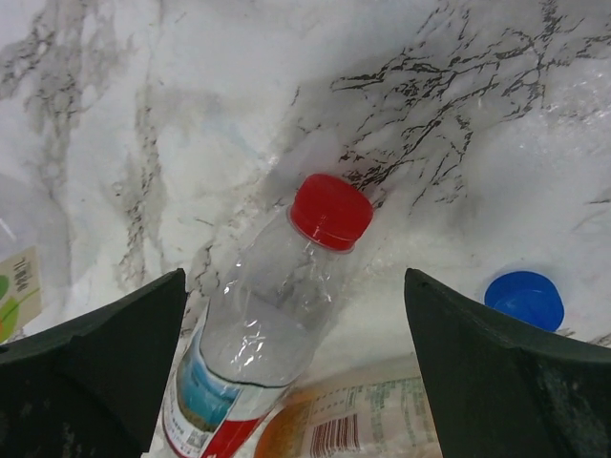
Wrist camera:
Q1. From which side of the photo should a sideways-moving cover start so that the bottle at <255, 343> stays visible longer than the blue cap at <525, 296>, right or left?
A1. right

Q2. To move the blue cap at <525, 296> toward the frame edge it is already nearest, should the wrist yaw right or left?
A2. left

